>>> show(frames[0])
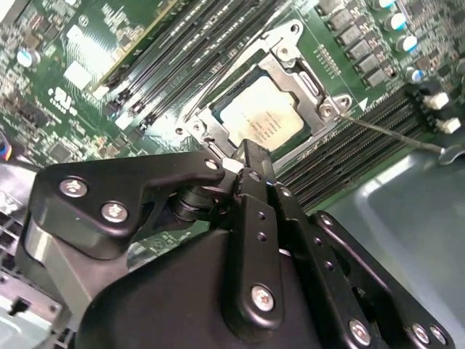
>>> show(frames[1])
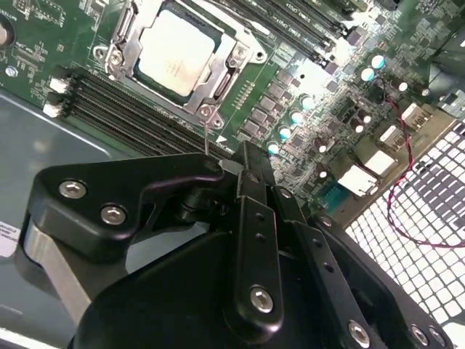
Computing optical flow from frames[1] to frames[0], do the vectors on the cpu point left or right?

Right

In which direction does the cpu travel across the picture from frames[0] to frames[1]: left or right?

Left

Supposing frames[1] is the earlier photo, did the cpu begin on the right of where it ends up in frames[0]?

No

